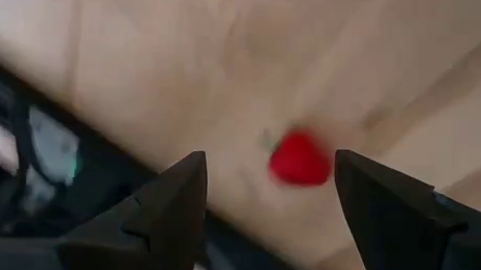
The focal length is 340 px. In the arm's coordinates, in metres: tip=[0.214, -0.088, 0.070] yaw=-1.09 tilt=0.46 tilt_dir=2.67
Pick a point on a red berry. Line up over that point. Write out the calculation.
Red berry: pixel (299, 158)
Where the gripper would land: (319, 61)
Error right in the image ≈ 0.000 m
Error up in the image ≈ -0.052 m
Image right, in the arm's axes = (cos(yaw), sin(yaw)) = (cos(-1.09), sin(-1.09)) = (0.462, -0.887)
Image up, in the arm's axes = (-sin(yaw), cos(yaw)) = (0.887, 0.462)
Move = error right * image right + error up * image up = 0.000 * (0.462, -0.887) + (-0.052) * (0.887, 0.462) = (-0.046, -0.024) m
Target = tip + move = (0.214, -0.088) + (-0.046, -0.024) = (0.168, -0.112) m
Distance to move = sqrt((-0.046)^2 + (-0.024)^2) = 0.052 m
Already lined up (within 0.02 m)? 0.052 >= 0.02, so no
